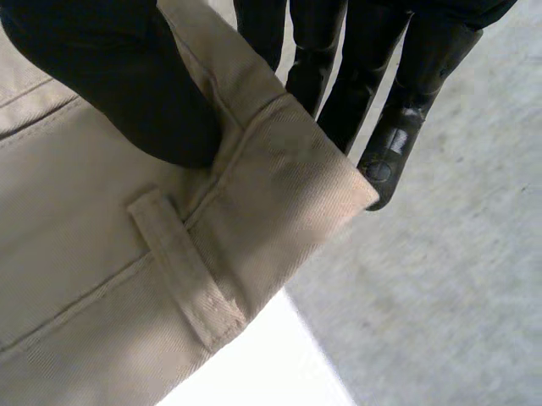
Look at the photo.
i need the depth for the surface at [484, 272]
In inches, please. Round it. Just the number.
21

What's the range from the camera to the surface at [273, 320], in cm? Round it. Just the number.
59

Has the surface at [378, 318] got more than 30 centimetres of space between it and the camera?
Yes

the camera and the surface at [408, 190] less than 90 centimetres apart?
Yes

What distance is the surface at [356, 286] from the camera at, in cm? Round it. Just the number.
62

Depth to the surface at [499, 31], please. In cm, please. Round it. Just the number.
52

